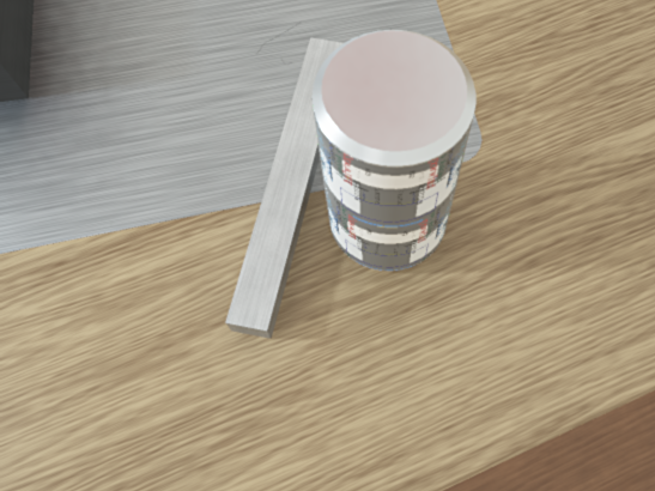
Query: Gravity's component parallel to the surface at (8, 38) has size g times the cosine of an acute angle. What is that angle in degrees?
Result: 0°
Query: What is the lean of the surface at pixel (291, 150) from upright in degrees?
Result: 90°
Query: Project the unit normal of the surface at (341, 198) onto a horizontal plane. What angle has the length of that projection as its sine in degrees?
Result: 90°
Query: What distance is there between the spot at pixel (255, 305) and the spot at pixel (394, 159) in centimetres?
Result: 12.7 centimeters
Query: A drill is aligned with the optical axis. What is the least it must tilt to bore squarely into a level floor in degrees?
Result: 23°
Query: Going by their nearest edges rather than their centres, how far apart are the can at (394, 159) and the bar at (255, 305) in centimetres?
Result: 1.4 centimeters
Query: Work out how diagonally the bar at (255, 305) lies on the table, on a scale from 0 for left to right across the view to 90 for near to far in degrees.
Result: 77°
